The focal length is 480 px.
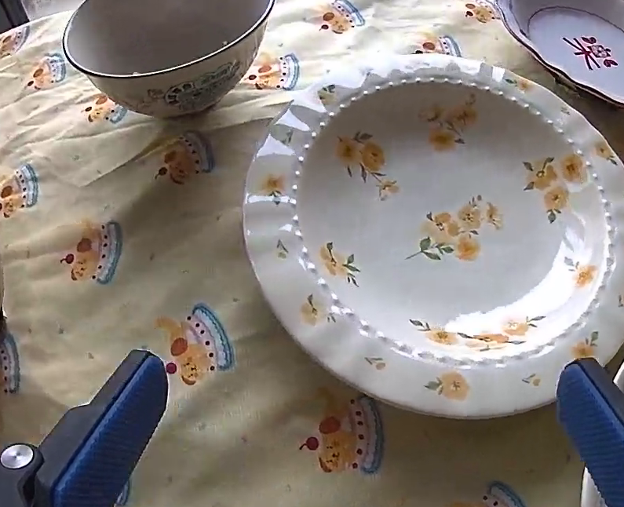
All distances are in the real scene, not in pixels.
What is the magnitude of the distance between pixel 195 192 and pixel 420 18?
0.22 metres

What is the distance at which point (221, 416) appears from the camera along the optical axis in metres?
0.21

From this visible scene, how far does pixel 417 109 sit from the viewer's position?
10.48 inches

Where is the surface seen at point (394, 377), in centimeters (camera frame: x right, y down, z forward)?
(3.2, 4.9, 18.5)

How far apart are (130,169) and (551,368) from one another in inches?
9.86

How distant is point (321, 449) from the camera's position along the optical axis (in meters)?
0.20

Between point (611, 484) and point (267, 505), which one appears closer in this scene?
point (611, 484)

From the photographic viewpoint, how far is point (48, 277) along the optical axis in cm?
24.4

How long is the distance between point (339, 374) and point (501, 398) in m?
0.07

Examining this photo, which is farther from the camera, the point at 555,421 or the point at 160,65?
the point at 160,65

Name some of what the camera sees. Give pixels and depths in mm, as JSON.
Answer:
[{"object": "small dish", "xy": [598, 48], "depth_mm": 315}, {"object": "large bowl", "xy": [170, 32], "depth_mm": 285}, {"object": "beaded-rim floral plate", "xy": [449, 236], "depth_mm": 245}]

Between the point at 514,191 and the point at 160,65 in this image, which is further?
the point at 160,65

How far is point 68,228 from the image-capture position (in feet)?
0.84

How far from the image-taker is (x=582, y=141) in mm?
238

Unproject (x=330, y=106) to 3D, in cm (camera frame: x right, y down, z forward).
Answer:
(0.9, -7.8, 25.0)

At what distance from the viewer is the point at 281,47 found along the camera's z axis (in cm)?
32.3

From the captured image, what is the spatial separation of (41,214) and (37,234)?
14 millimetres

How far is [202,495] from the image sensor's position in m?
0.20
